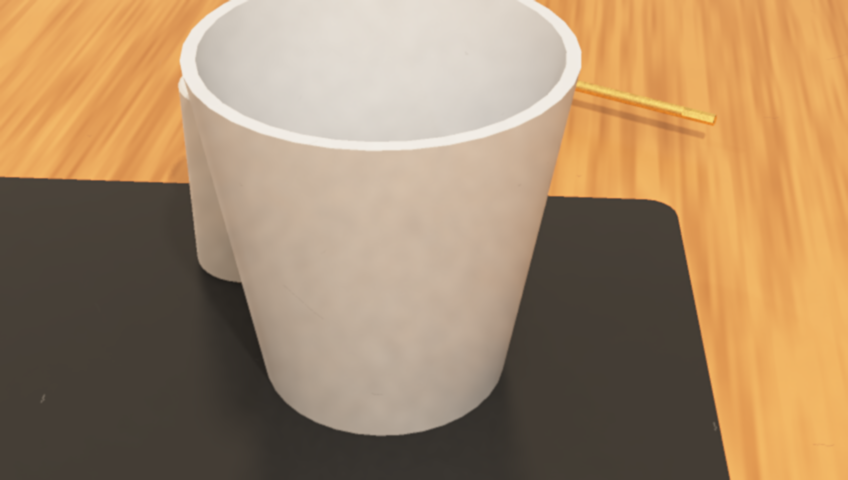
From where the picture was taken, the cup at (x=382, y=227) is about 0.247 m away.
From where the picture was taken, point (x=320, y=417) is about 0.293 m away.
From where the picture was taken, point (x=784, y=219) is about 0.366 m away.
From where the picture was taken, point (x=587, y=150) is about 0.396 m away.
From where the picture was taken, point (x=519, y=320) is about 0.326 m away.
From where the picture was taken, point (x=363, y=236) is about 0.249 m away.
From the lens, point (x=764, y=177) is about 0.384 m away.
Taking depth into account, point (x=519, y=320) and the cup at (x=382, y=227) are 0.088 m apart.
